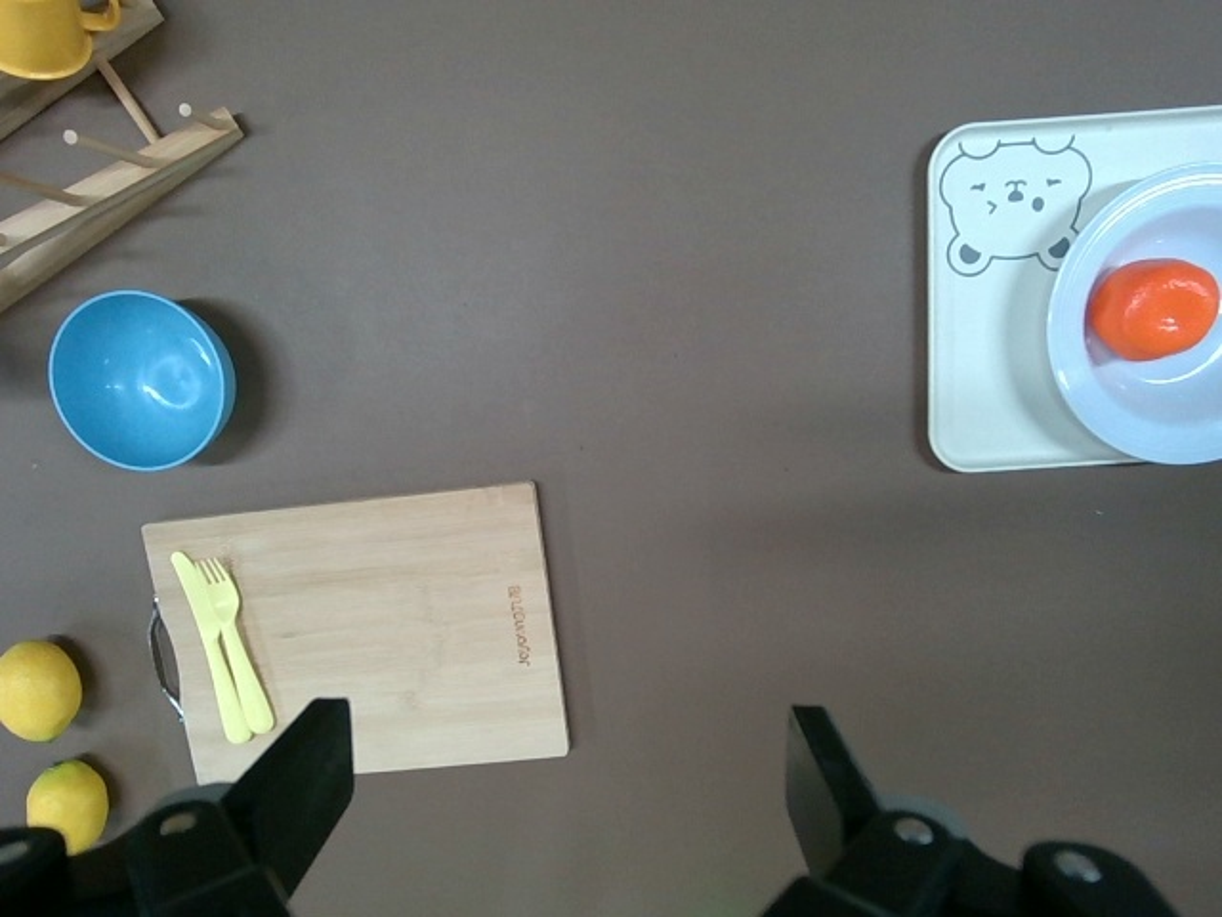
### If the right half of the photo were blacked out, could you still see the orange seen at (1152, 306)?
no

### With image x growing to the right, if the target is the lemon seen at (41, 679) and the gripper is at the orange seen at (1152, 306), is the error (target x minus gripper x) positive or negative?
negative

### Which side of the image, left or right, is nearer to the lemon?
left

